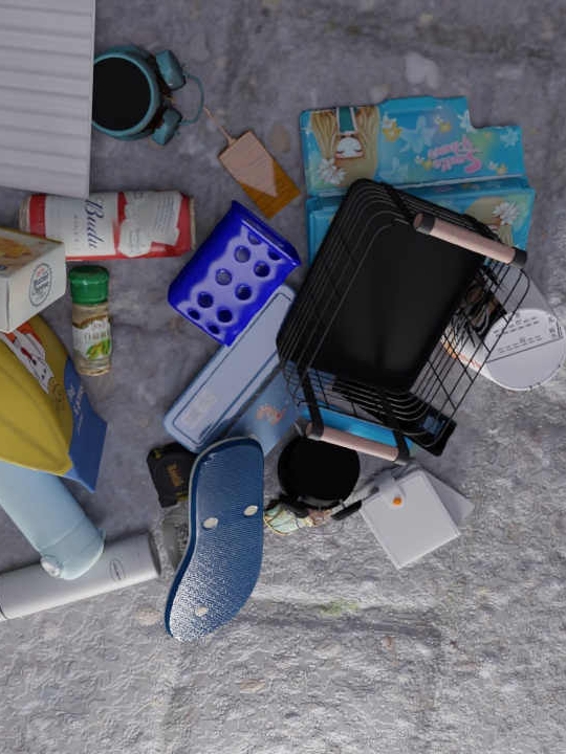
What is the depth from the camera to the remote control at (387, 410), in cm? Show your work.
Edges: (335, 377), (445, 446)
True size across the line of sight ≈ 14.4 cm
Size in the image = √((445 − 335)² + (446 − 377)²) = 130 px
Focal length ≈ 960 px
Distance from the camera = focal length × true size ÷ size in the image = 960 × 14.4 ÷ 130 = 106.3 cm
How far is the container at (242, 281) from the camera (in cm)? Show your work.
Edges: (270, 227), (195, 325)
True size across the line of sight ≈ 12.5 cm
Size in the image = √((270 − 195)² + (325 − 227)²) = 123 px
Distance from the camera = focal length × true size ÷ size in the image = 960 × 12.5 ÷ 123 = 97.6 cm
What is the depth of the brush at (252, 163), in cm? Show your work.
Edges: (204, 107), (284, 206)
True size across the line of sight ≈ 12.9 cm
Size in the image = √((284 − 204)² + (206 − 107)²) = 127 px
Distance from the camera = focal length × true size ÷ size in the image = 960 × 12.9 ÷ 127 = 97.5 cm
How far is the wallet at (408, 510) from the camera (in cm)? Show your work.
Edges: (387, 558), (471, 503)
True size across the line of sight ≈ 11.6 cm
Size in the image = √((471 − 387)² + (558 − 503)²) = 100 px
Distance from the camera = focal length × true size ÷ size in the image = 960 × 11.6 ÷ 100 = 111.4 cm
